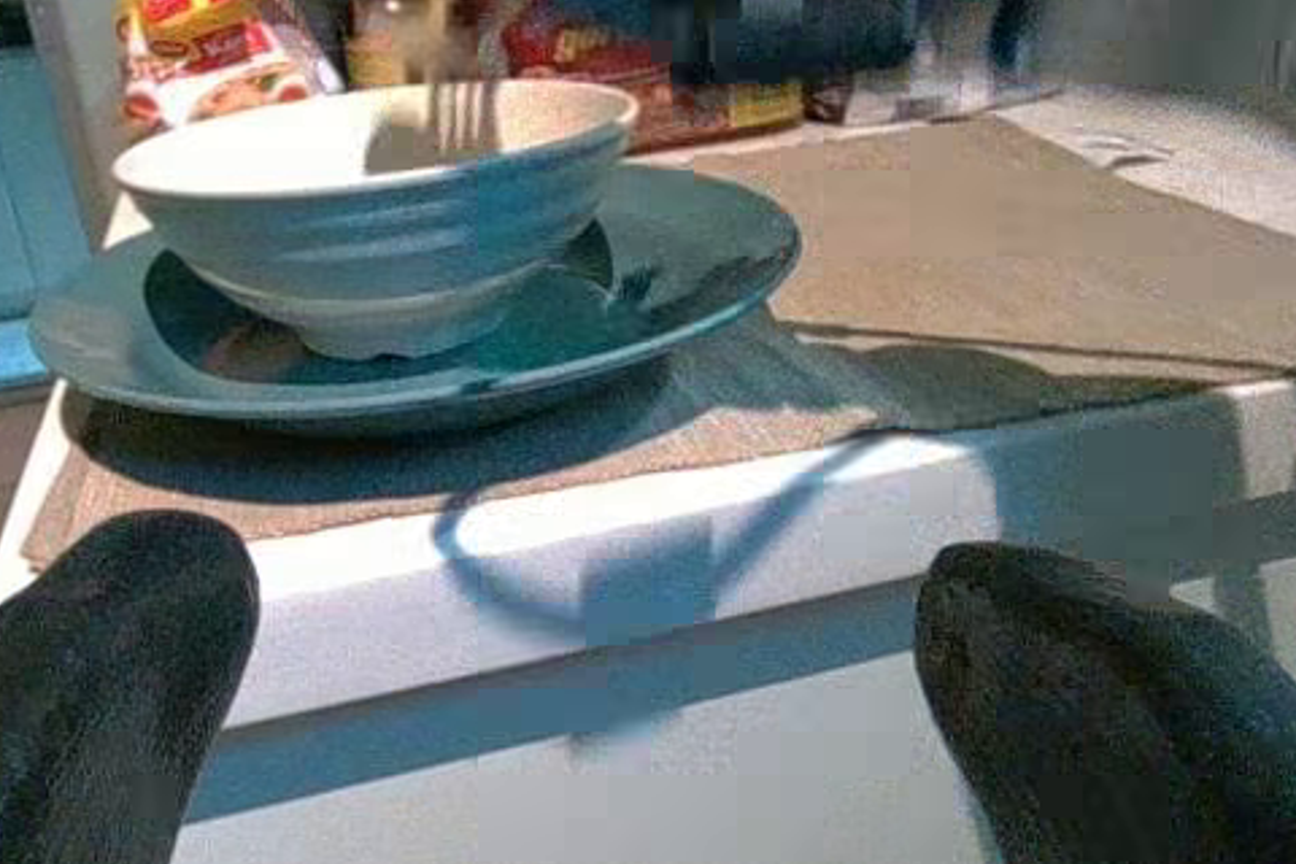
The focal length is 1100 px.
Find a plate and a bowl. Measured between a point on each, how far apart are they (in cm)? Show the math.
Plate: pixel (684, 249), depth ~ 38.3 cm
Bowl: pixel (330, 214), depth ~ 28.3 cm
Gap across the image ~ 11.0 cm
Depth gap = 38.3 - 28.3 = 10.0 cm
Straight-line distance = sqrt(gap across the image**2 + depth gap**2) = sqrt(11.0**2 + 10.0**2) = 14.9 cm
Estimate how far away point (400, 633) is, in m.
0.267
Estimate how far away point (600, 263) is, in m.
0.399
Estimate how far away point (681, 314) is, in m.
0.339
